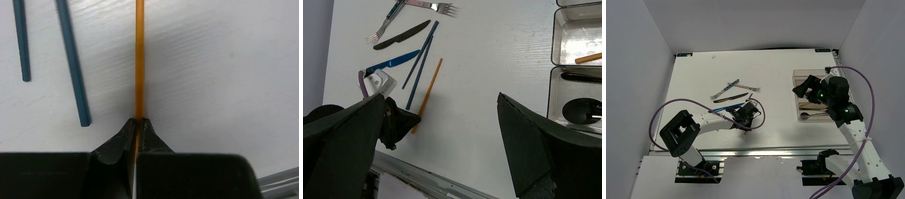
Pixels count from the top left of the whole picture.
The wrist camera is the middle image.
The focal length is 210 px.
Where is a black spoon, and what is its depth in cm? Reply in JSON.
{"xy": [585, 111], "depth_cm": 27.9}
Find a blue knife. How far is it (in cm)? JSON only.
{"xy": [393, 62], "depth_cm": 55.2}
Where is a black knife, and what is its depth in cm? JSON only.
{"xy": [402, 35], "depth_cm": 54.0}
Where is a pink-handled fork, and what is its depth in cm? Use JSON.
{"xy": [429, 5], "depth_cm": 49.3}
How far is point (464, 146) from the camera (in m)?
0.41
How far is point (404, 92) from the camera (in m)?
0.52
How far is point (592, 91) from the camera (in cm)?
29.3
